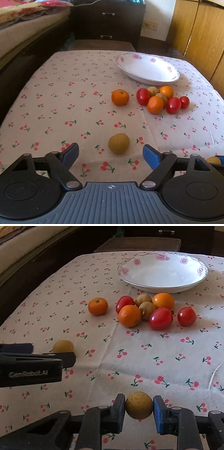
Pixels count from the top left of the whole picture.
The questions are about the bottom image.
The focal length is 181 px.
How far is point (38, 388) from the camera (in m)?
0.221
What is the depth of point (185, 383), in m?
0.210
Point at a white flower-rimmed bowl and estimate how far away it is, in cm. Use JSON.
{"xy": [201, 279], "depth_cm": 28.8}
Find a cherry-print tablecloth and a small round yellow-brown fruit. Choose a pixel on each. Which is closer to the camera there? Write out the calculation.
Cherry-print tablecloth: at (221, 344), depth ≈ 24.1 cm
Small round yellow-brown fruit: at (139, 405), depth ≈ 12.5 cm
Comparison: 12.5 < 24.1
Closer: small round yellow-brown fruit
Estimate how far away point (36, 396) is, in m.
0.214
